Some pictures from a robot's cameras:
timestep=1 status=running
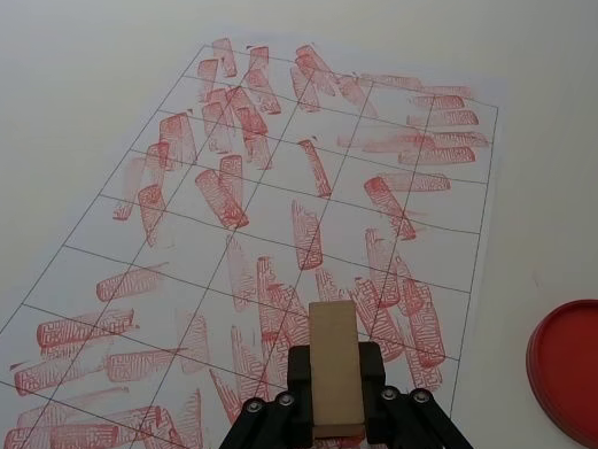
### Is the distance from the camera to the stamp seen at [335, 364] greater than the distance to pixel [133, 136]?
nope

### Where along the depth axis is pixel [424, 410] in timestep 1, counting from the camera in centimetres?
It's 13.9 centimeters away.

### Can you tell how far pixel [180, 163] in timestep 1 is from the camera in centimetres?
It's 25.0 centimeters away.

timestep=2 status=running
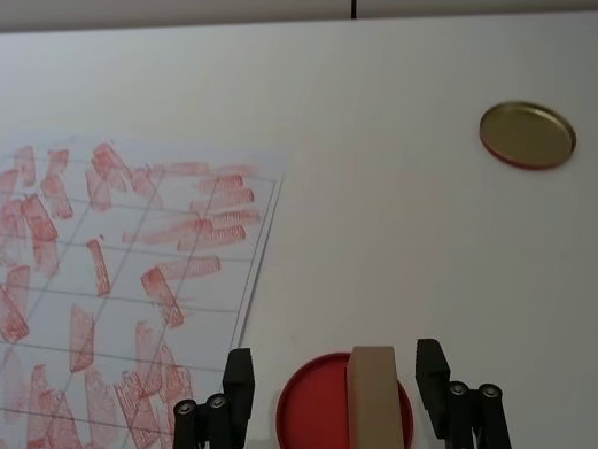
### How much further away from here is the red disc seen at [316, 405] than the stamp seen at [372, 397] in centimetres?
It's 2.9 centimeters deeper.

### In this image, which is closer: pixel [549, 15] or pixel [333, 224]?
Going with pixel [333, 224].

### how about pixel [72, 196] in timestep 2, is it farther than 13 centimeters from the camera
yep

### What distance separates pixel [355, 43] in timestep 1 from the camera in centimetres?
The camera is 29.4 centimeters from pixel [355, 43] in timestep 1.

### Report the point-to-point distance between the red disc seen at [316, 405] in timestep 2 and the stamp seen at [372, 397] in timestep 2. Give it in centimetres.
About 4.0 centimeters, straight-line.

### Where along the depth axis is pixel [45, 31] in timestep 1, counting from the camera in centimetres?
31.0 centimeters.

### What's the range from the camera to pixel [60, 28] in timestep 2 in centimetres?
It's 42.3 centimeters away.

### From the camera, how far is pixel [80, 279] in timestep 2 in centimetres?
Estimated at 26.9 centimeters.

